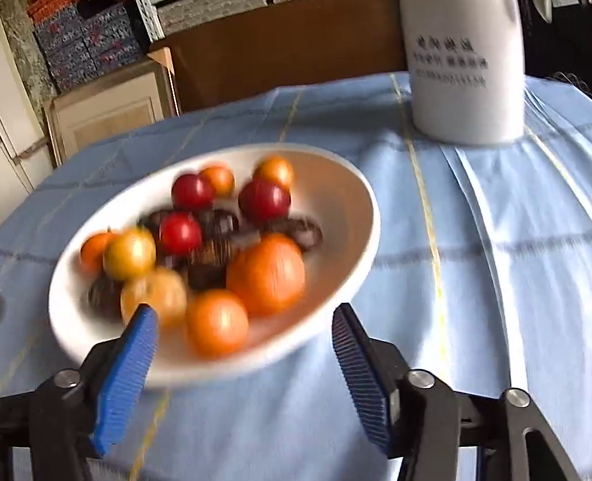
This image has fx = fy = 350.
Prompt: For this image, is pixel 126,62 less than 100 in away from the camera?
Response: Yep.

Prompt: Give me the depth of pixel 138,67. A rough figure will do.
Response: Estimated at 41 in.

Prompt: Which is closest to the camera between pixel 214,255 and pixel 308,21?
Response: Pixel 214,255, by the look of it.

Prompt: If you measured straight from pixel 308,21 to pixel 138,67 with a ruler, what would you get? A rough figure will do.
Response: They're about 24 in apart.

